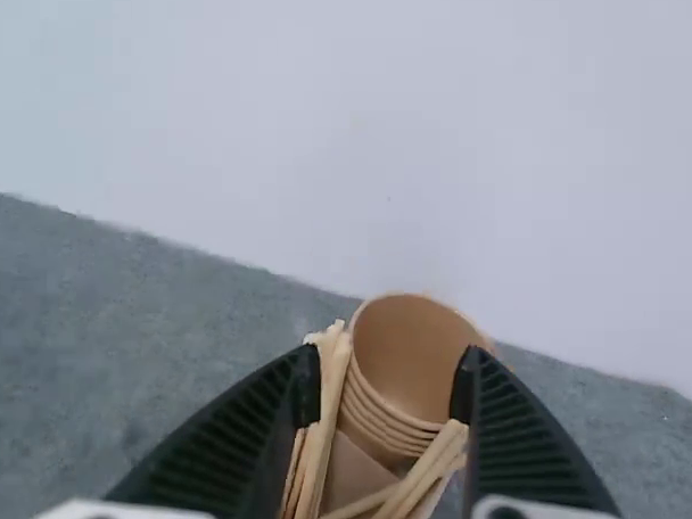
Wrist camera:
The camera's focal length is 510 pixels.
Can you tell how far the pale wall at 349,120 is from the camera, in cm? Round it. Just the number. 41
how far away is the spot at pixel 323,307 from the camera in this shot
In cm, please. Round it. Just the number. 49
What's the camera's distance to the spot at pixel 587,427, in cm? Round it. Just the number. 49
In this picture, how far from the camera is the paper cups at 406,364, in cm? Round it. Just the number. 28
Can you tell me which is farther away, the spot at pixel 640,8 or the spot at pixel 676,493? spot at pixel 676,493
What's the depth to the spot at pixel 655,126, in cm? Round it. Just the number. 40
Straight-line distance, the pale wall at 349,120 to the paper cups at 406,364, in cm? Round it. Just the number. 22
